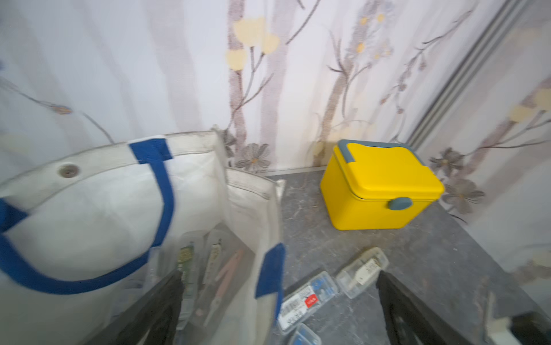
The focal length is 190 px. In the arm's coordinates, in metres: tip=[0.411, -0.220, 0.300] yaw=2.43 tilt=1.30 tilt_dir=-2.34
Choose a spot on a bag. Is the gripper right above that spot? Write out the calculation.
Bag: pixel (85, 207)
Spot straight below the gripper: (260, 319)
Gap right in the picture ≈ -0.201 m
Gap up in the picture ≈ 0.096 m
Picture right, in the arm's axes = (cos(yaw), sin(yaw)) = (cos(2.43), sin(2.43)) = (-0.757, 0.653)
Picture up, in the arm's axes = (-sin(yaw), cos(yaw)) = (-0.653, -0.757)
Move = gap right × picture right + gap up × picture up = -0.201 × (-0.757, 0.653) + 0.096 × (-0.653, -0.757) = (0.089, -0.204) m
New position = tip + move = (0.411, -0.220) + (0.089, -0.204) = (0.500, -0.424) m
Distance to move = √(0.089² + (-0.204)²) = 0.223 m
Lined up (within 0.02 m)? 0.223 ≥ 0.02, so no
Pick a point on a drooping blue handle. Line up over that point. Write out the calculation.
Drooping blue handle: pixel (152, 152)
Spot straight below the gripper: (260, 319)
Gap right in the picture ≈ -0.143 m
Gap up in the picture ≈ 0.147 m
Picture right, in the arm's axes = (cos(yaw), sin(yaw)) = (cos(2.43), sin(2.43)) = (-0.757, 0.653)
Picture up, in the arm's axes = (-sin(yaw), cos(yaw)) = (-0.653, -0.757)
Move = gap right × picture right + gap up × picture up = -0.143 × (-0.757, 0.653) + 0.147 × (-0.653, -0.757) = (0.012, -0.205) m
New position = tip + move = (0.411, -0.220) + (0.012, -0.205) = (0.423, -0.425) m
Distance to move = √(0.012² + (-0.205)²) = 0.205 m
Lined up before moving (within 0.02 m)? 0.205 ≥ 0.02, so no
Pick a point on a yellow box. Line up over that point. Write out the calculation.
Yellow box: pixel (379, 186)
Spot straight below the gripper: (260, 319)
Gap right in the picture ≈ 0.218 m
Gap up in the picture ≈ 0.214 m
Picture right, in the arm's axes = (cos(yaw), sin(yaw)) = (cos(2.43), sin(2.43)) = (-0.757, 0.653)
Picture up, in the arm's axes = (-sin(yaw), cos(yaw)) = (-0.653, -0.757)
Move = gap right × picture right + gap up × picture up = 0.218 × (-0.757, 0.653) + 0.214 × (-0.653, -0.757) = (-0.305, -0.020) m
New position = tip + move = (0.411, -0.220) + (-0.305, -0.020) = (0.106, -0.240) m
Distance to move = √((-0.305)² + (-0.020)²) = 0.306 m
Lined up before moving (within 0.02 m)? 0.306 ≥ 0.02, so no
